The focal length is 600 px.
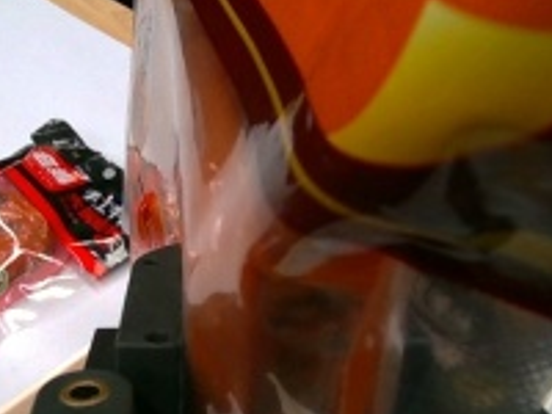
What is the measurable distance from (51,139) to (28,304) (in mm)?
127

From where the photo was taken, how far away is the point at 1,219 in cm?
31.6

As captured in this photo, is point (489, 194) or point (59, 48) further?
point (59, 48)

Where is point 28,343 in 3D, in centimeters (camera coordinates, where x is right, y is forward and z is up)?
(-12.5, 28.6, -6.9)

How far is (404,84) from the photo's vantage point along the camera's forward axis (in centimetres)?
4.8

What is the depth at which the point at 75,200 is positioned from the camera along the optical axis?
35.0 cm

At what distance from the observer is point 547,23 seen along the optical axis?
4.0cm

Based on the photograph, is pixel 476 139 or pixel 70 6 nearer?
pixel 476 139

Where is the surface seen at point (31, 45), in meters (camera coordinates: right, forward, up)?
(-0.206, 0.492, 0.136)

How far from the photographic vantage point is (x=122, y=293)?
321 millimetres

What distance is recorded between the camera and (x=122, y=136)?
1.390 ft

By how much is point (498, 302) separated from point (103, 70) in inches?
18.65

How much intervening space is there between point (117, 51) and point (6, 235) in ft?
0.809

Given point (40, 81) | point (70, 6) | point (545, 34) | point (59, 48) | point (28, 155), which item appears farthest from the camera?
point (70, 6)

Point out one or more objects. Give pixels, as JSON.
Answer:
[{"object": "clear film", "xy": [332, 376]}]

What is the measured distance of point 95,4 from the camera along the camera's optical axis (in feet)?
1.894

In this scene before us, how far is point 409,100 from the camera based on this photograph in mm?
48

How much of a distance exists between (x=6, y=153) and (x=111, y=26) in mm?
209
